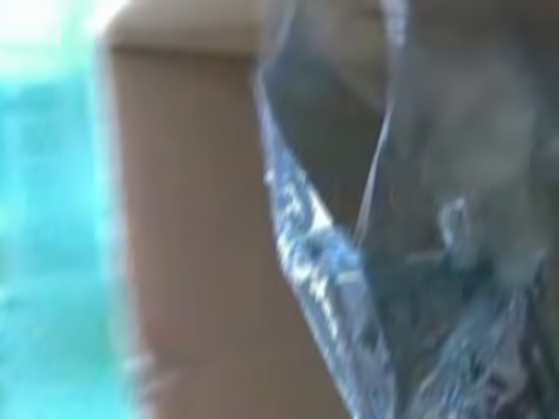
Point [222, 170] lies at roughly 0.28 m from the camera.
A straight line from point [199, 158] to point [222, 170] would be 0.01 m long.
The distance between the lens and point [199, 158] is 0.27 m.
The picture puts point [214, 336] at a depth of 0.27 m.
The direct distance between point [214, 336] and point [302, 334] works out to 0.03 m.
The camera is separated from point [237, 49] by 0.28 m.
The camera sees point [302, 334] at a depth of 0.29 m.
